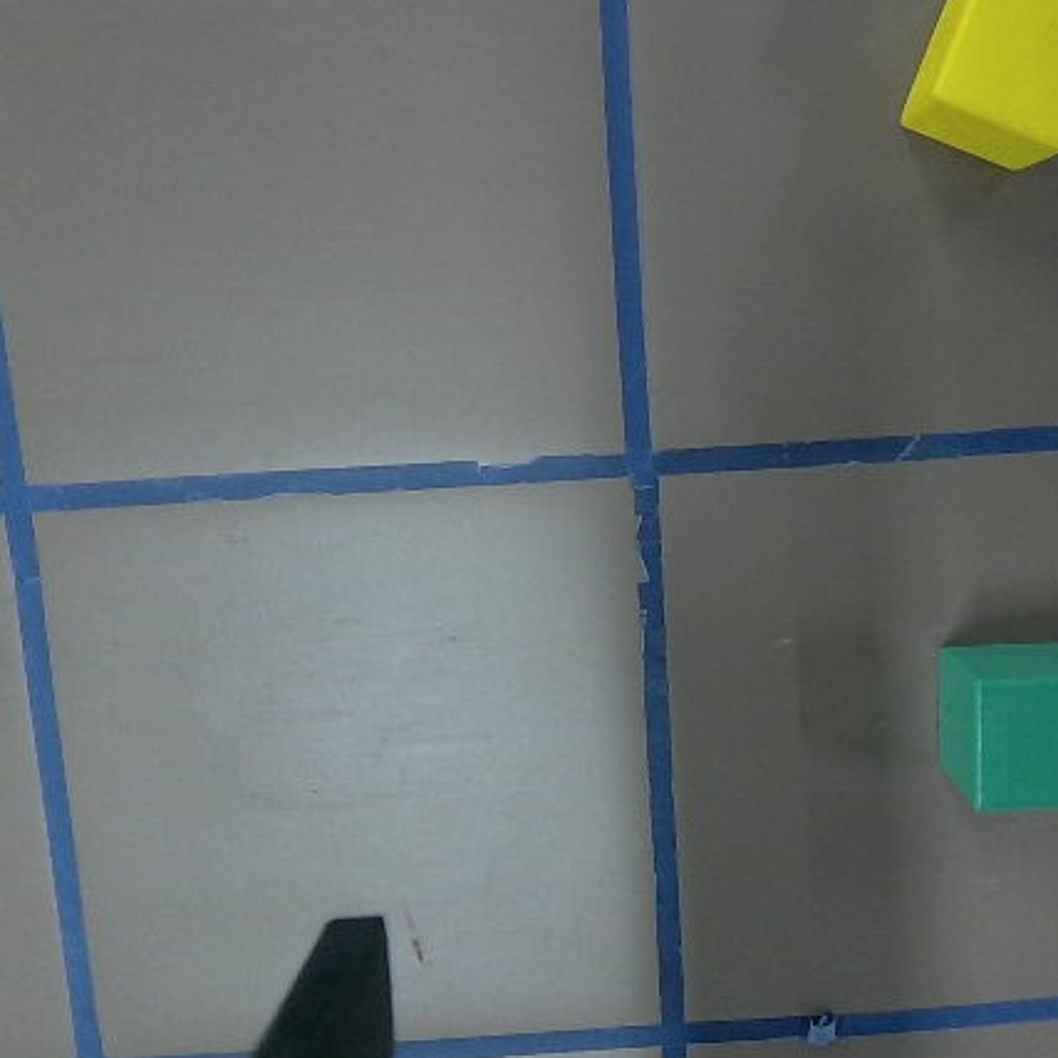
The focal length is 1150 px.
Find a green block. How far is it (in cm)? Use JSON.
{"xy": [1029, 724], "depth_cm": 41.0}
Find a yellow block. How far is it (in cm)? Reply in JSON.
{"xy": [1012, 55], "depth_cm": 37.7}
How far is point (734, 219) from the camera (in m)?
0.430
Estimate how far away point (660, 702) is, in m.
0.458
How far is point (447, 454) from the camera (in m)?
0.441
